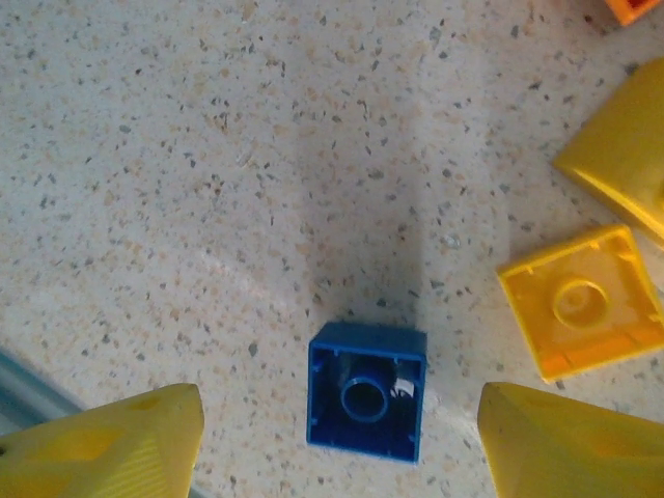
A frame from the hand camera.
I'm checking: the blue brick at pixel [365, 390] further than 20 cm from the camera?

No.

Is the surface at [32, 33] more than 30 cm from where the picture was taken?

No.

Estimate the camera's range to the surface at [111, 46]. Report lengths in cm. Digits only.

13.9

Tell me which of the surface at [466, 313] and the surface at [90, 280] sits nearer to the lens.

surface at [466, 313]

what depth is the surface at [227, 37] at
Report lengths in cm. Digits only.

12.8

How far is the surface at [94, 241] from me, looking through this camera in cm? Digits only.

15.2

